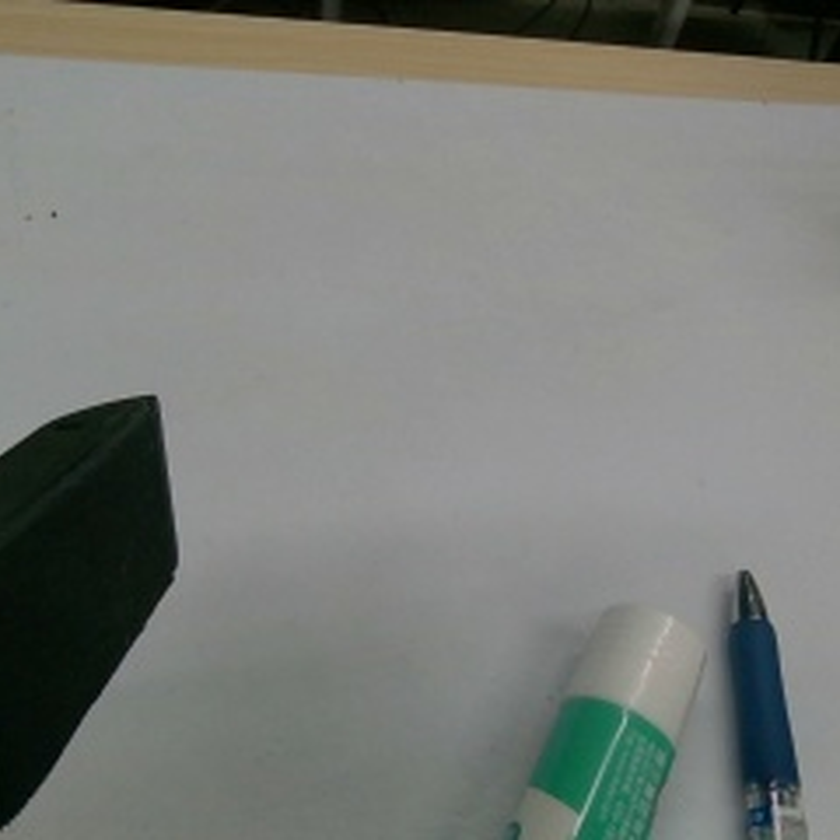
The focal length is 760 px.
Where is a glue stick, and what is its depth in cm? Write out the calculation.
Location: (603, 768)
Edge pixels: (559, 715), (669, 759)
Apparent size = sqrt((669 - 559)**2 + (759 - 715)**2) = 118 px
True size ~ 2.4 cm
Depth = focal length * true size / apparent size = 760 * 2.4 / 118 = 15.5 cm
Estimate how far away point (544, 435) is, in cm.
22.8
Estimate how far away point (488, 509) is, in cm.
20.7
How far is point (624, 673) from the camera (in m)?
0.161
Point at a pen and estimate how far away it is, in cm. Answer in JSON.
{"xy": [768, 743], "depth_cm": 17.2}
